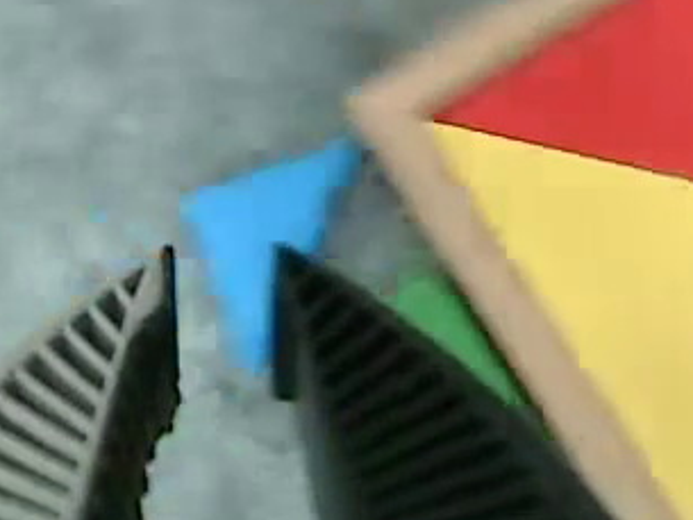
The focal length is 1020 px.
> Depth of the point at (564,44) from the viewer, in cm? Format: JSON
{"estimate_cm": 18.3}
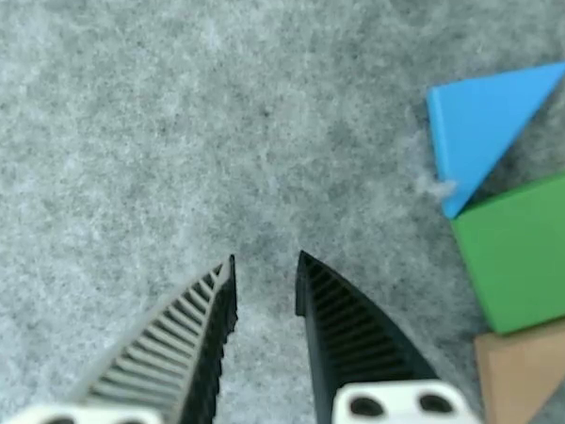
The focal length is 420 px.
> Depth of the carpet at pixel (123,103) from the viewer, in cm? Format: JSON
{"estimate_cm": 12.5}
